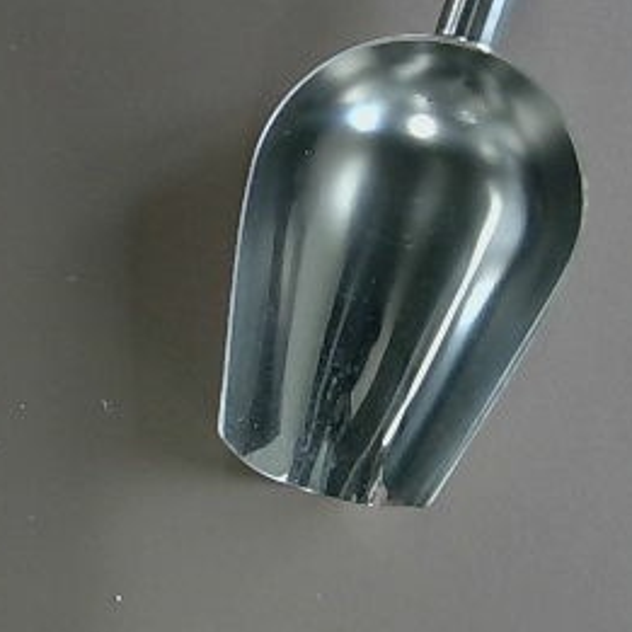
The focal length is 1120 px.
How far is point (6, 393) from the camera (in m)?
0.365
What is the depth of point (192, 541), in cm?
36.4
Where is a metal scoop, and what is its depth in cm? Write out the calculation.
Pixel: (398, 272)
Edges: (343, 50), (579, 168)
Size in pixels = √((579 − 343)² + (168 − 50)²) = 264 px
Physical size ≈ 7.5 cm
Distance = focal length × physical size / size in pixels = 1120 × 7.5 / 264 = 31.8 cm
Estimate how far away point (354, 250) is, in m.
0.339
